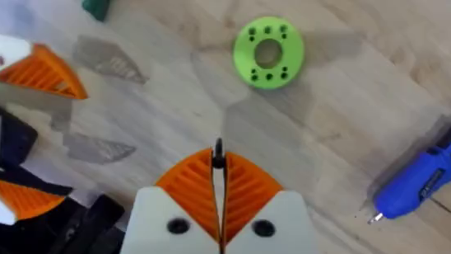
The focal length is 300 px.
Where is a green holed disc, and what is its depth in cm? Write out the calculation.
Position in the image: (270, 30)
Endpoints: (268, 16), (268, 88)
Size in the image = 88 − 16 = 72 px
Actual size ≈ 8.9 cm
Distance = focal length × actual size ÷ size in the image = 300 × 8.9 ÷ 72 = 37.1 cm
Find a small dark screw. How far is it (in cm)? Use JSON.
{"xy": [179, 223], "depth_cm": 13.9}
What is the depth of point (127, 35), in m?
0.411
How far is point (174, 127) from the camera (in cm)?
45.1
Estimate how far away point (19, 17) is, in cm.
41.6
